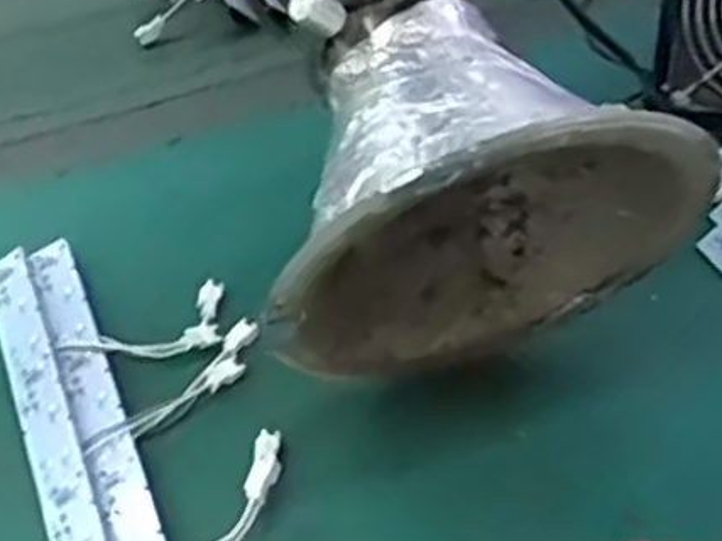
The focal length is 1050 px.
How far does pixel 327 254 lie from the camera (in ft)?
1.154

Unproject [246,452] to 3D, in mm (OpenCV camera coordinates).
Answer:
(-49, 77, 440)

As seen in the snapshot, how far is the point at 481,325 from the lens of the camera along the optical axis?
477mm

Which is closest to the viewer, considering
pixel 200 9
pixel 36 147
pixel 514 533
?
pixel 514 533

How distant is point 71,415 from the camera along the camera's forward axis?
0.444 meters

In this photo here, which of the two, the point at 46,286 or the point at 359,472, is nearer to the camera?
the point at 359,472

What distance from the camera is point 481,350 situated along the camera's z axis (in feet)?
1.579

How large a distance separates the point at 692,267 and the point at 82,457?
30.4cm

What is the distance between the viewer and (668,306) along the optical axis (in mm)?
507

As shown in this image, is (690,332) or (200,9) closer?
(690,332)

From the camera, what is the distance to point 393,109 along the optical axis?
38.2cm

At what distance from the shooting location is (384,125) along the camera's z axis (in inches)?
14.93

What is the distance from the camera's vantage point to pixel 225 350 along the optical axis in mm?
477

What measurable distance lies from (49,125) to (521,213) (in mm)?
275

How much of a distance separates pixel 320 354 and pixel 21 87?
29.4 cm

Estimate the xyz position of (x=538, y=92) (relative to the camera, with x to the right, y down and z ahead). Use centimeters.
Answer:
(6.4, -6.4, 38.9)

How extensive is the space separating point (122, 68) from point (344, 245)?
341 millimetres

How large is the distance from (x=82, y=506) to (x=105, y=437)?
0.112ft

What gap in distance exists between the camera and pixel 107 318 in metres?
0.503

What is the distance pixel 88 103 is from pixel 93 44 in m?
0.054

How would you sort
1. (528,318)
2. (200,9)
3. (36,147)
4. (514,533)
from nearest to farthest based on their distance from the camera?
(514,533), (528,318), (36,147), (200,9)

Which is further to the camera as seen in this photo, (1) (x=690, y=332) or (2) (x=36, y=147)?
(2) (x=36, y=147)

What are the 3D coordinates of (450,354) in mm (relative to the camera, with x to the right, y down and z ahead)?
(40, 38, 473)
